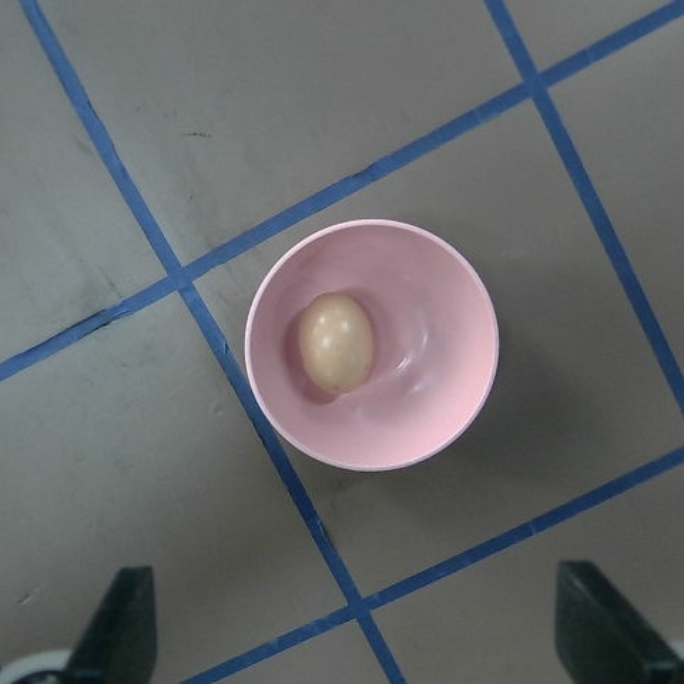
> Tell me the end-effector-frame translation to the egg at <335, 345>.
Right: 0.8 centimetres, up: 3.5 centimetres, forward: 21.3 centimetres.
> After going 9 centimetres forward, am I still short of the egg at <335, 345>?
Yes.
